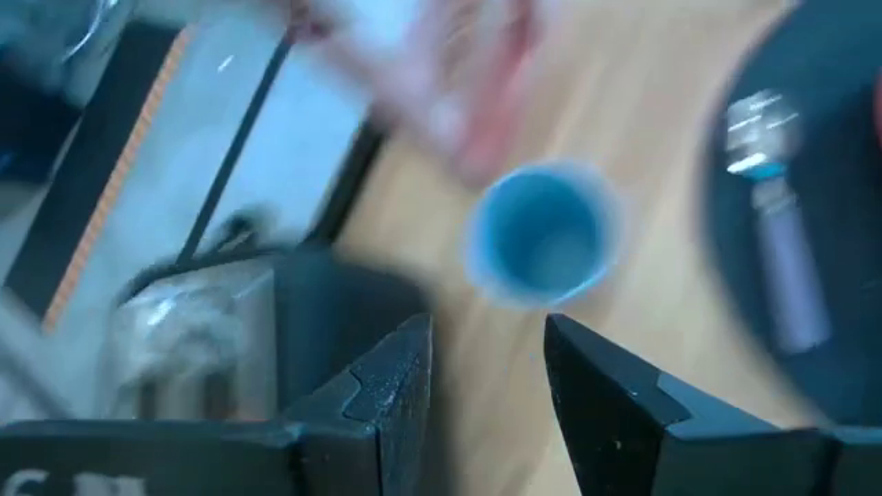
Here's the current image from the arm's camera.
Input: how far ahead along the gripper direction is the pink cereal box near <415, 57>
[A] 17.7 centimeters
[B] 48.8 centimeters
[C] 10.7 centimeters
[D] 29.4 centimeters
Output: [A] 17.7 centimeters
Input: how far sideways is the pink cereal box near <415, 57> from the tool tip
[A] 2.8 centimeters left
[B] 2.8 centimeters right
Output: [A] 2.8 centimeters left
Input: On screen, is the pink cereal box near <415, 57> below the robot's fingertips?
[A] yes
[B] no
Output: [B] no
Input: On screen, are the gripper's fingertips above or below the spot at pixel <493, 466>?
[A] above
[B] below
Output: [A] above
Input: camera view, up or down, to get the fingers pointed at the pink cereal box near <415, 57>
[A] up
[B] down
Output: [A] up
